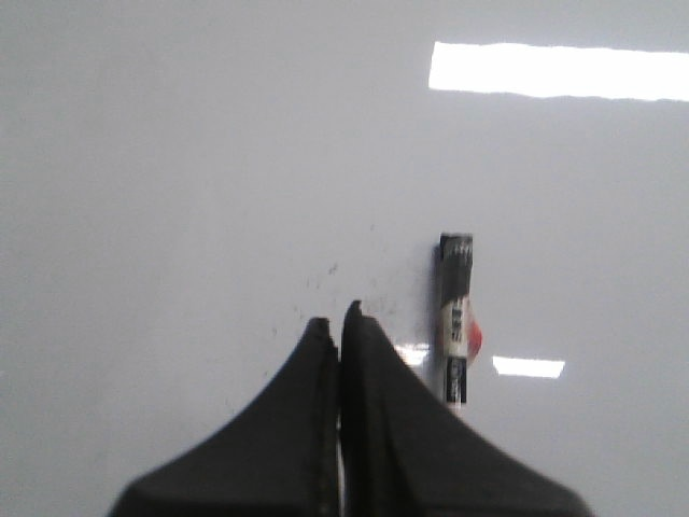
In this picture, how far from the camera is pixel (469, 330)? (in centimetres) roughly 35 centimeters
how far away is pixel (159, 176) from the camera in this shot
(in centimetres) roughly 39 centimeters
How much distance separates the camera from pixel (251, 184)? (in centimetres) roughly 39 centimeters
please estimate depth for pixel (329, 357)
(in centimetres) roughly 11 centimeters
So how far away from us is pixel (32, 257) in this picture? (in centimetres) roughly 38 centimeters
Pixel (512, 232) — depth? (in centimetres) roughly 39 centimeters
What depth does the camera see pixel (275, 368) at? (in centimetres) roughly 36 centimeters
